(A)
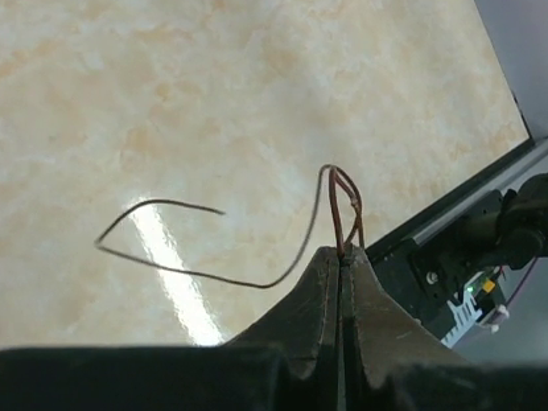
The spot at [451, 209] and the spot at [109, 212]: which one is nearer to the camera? The spot at [109, 212] is closer.
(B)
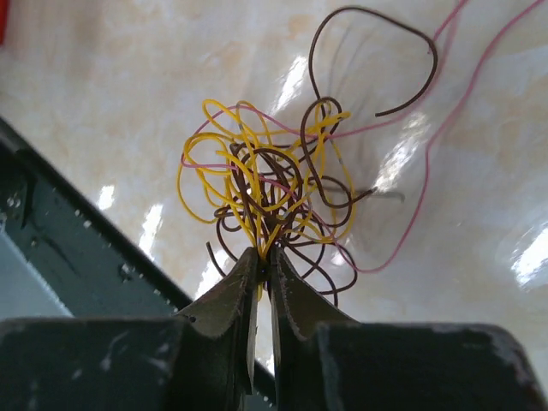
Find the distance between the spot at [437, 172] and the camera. Roughly 16.2cm from the viewpoint.
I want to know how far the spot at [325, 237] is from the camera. It's about 19.2cm away.
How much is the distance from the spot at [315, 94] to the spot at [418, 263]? About 10.6cm.
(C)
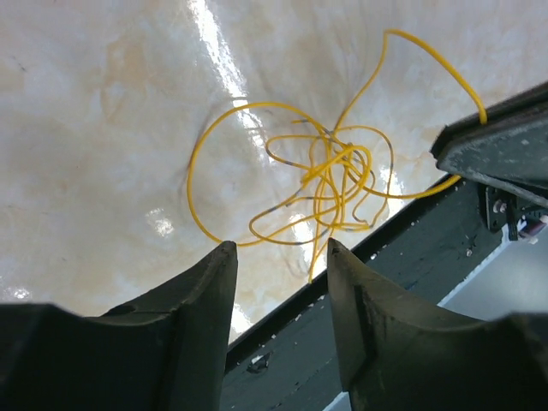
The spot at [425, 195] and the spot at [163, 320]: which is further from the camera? The spot at [425, 195] is farther.
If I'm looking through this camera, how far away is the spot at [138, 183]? 16.3cm or so.
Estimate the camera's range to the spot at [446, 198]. About 29.0cm from the camera.
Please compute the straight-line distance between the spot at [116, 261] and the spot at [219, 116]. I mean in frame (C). Estimated: 9.2cm.
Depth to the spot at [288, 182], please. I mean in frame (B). Close to 17.1cm.
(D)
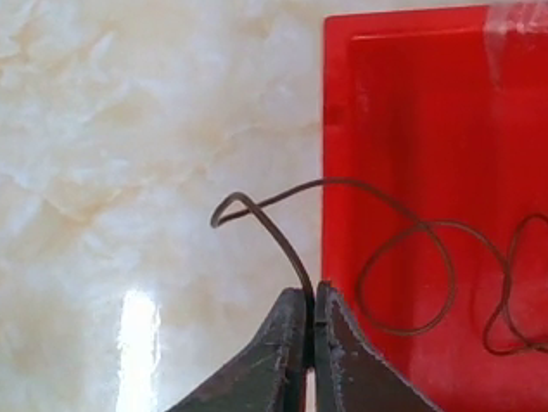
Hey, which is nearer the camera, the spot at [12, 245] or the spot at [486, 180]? The spot at [486, 180] is nearer the lens.
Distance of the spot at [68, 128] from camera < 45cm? Yes.
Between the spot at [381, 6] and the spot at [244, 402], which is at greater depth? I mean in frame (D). The spot at [381, 6], by depth.
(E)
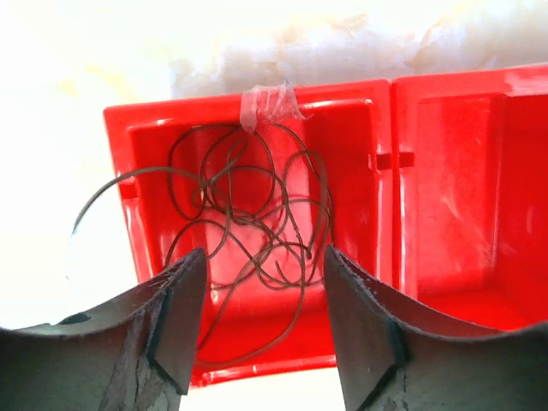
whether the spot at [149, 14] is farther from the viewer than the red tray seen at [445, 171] No.
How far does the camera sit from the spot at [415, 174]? Estimated at 15.0cm.
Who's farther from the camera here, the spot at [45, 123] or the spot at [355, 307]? The spot at [45, 123] sits farther back.
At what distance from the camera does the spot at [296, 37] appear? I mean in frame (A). It's about 52.4cm away.
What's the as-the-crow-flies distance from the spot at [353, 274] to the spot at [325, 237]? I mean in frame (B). Straight line: 2.7cm.
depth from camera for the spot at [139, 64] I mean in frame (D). It's about 34.4cm away.
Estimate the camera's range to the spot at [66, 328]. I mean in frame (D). Somewhere near 34.7cm.
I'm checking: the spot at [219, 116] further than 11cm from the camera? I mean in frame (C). Yes.
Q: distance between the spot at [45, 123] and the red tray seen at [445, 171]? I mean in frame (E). It comes to 26.3cm.
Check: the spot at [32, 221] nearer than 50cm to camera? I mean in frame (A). Yes.
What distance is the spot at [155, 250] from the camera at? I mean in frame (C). About 17.9cm from the camera.
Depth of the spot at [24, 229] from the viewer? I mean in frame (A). Looks like 36.9cm.
